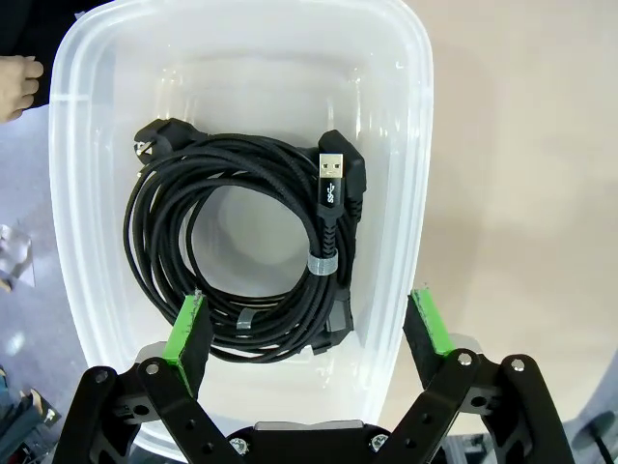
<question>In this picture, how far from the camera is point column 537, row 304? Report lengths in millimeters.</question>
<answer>295 millimeters</answer>
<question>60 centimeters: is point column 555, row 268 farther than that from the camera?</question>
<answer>no</answer>
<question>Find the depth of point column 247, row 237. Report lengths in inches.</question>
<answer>11.1 inches</answer>
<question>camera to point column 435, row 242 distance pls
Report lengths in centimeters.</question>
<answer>28.4 centimeters</answer>
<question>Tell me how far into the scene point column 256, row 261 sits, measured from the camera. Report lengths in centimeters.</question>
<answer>28.9 centimeters</answer>
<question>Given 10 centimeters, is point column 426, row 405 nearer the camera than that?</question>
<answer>yes</answer>
